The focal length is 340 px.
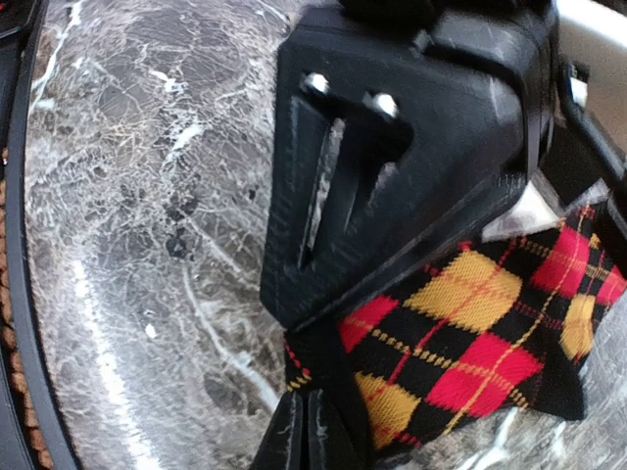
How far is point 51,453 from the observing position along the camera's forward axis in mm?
72

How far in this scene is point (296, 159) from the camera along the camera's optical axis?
0.087 meters

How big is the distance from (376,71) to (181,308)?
9.4 centimetres

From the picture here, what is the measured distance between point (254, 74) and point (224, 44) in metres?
0.041

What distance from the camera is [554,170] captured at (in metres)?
0.190

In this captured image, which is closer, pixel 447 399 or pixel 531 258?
pixel 447 399

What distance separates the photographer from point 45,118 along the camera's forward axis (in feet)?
0.441

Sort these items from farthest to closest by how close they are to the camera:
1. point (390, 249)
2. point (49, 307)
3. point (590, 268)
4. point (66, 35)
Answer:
1. point (66, 35)
2. point (590, 268)
3. point (49, 307)
4. point (390, 249)

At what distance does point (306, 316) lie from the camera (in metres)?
0.089

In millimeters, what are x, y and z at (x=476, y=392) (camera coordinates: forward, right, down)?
(108, 66, 60)

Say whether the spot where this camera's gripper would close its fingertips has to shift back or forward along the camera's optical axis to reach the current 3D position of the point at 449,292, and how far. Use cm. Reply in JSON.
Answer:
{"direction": "forward", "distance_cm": 3.0}

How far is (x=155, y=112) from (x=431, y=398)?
176mm

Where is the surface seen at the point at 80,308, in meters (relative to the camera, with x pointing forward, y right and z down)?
(0.099, -0.079, 0.026)

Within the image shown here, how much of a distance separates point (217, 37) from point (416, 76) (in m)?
0.189

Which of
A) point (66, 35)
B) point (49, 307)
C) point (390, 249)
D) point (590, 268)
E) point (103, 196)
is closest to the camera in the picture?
point (390, 249)

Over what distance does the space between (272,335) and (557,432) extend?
14.4 cm

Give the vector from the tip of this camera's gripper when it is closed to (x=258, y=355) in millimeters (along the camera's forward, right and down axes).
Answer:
(13, -16, -12)

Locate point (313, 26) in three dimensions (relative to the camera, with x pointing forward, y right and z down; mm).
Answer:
(76, 2, -54)

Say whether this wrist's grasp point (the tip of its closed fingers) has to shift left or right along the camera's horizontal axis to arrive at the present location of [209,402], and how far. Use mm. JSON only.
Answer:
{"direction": "left", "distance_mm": 31}

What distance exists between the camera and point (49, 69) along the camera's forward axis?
15.4 cm

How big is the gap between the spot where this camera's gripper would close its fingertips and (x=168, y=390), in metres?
0.044

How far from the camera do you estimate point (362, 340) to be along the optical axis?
110 millimetres

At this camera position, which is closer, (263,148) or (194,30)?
(263,148)

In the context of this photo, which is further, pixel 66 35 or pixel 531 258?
pixel 66 35

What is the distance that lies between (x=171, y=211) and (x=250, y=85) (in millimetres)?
90

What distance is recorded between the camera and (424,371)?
0.108m

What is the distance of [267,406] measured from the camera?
99mm
